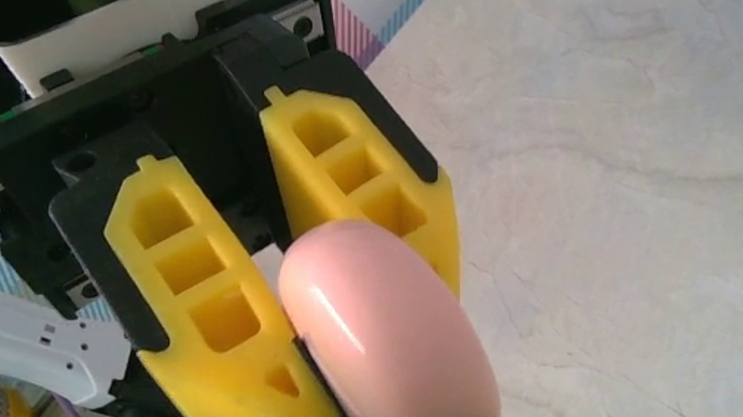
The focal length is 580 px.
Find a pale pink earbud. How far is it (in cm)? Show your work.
Position in the image: (392, 341)
Opposite edges: (330, 388), (462, 310)
Apparent size = sqrt((462 - 330)^2 + (388 - 310)^2) = 153 px
Real size: about 2.4 cm
Depth = focal length * real size / apparent size = 580 * 2.4 / 153 = 9.1 cm
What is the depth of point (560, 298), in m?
0.406
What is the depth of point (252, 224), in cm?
16.6
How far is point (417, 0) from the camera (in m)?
0.766
